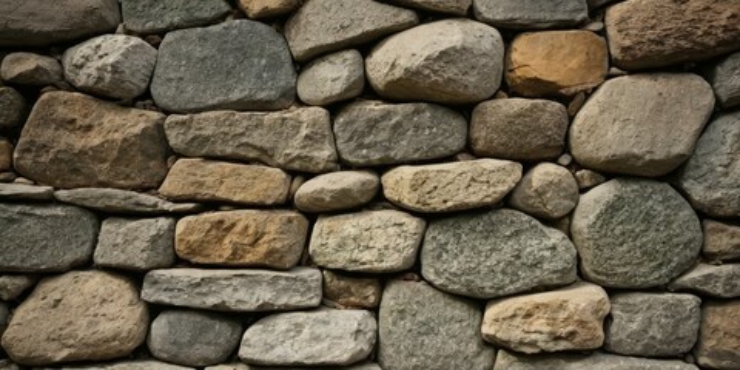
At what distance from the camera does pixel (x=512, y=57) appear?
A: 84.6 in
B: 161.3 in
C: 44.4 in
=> C
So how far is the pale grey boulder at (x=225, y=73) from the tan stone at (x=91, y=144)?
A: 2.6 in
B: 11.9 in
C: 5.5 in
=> B
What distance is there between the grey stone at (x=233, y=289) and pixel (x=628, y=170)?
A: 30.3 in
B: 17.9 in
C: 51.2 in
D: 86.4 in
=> A
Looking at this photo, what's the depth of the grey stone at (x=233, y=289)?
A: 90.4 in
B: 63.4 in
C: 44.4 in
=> C
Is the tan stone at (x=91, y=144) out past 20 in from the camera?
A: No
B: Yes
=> B
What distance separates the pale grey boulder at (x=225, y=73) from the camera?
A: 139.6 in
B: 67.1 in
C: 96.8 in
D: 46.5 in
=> D
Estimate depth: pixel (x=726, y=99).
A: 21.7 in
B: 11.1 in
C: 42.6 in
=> C
